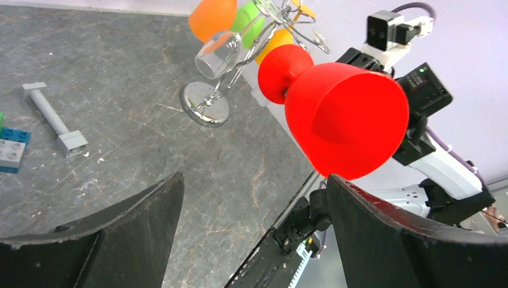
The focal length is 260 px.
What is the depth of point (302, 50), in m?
0.315
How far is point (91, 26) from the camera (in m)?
0.615
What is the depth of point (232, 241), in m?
0.561
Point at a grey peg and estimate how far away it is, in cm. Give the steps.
Location: (71, 142)
Opposite edges: (28, 84), (78, 153)
Apparent size = √((78 - 28)² + (153 - 84)²) = 85 px
True size ≈ 13.8 cm
Depth = focal length · true size / apparent size = 260 · 13.8 / 85 = 42.2 cm
